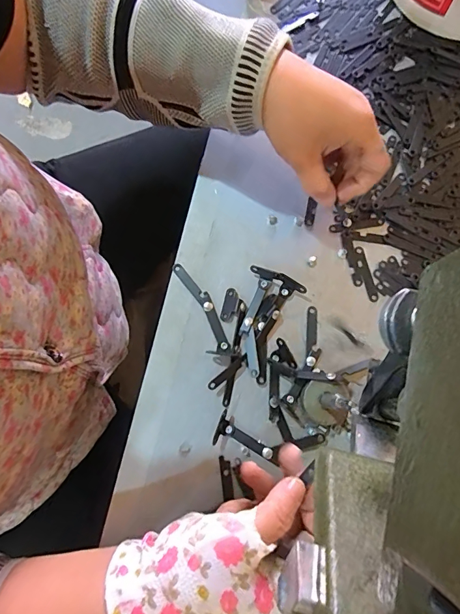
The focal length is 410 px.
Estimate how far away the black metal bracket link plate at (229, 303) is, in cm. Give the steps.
Endpoints: (234, 289), (226, 322)
Physical span ≈ 3.1 cm
Apparent span = √((234 − 226)² + (322 − 289)²) = 34 px
Distance from the camera = focal length × physical span ÷ apparent span = 410 × 3.1 ÷ 34 = 37.4 cm
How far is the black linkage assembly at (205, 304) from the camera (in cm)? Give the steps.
Endpoints: (180, 264), (227, 354)
Physical span ≈ 8.9 cm
Apparent span = √((227 − 180)² + (354 − 264)²) = 102 px
Distance from the camera = focal length × physical span ÷ apparent span = 410 × 8.9 ÷ 102 = 35.8 cm
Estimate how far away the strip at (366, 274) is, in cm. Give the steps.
Endpoints: (356, 247), (375, 301)
Physical span ≈ 5.2 cm
Apparent span = √((375 − 356)² + (301 − 247)²) = 57 px
Distance from the camera = focal length × physical span ÷ apparent span = 410 × 5.2 ÷ 57 = 37.4 cm
